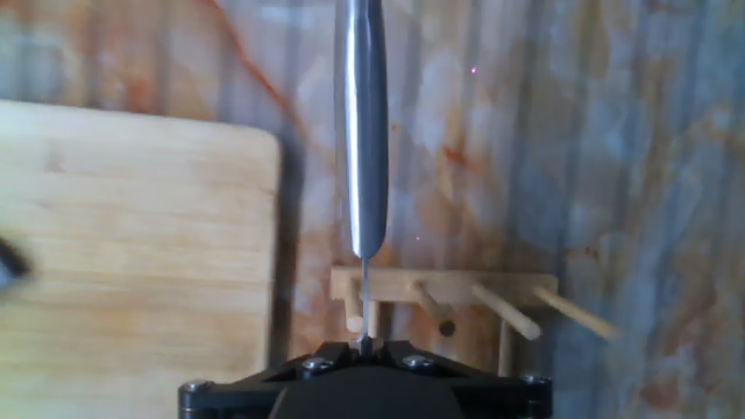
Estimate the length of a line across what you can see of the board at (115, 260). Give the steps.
Actual size: about 14.3 cm
Edges: (30, 260), (271, 260)
Size in the image = 271 - 30 = 241 px
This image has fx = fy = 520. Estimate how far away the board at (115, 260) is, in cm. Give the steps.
Depth = focal length * actual size / size in the image = 520 * 14.3 / 241 = 30.9 cm
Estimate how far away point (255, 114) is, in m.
0.342
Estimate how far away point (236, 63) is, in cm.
33.8
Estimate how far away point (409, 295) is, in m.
0.353
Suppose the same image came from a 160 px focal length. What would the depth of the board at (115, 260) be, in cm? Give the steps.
Depth = focal length * actual size / size in the image = 160 * 14.3 / 241 = 9.5 cm
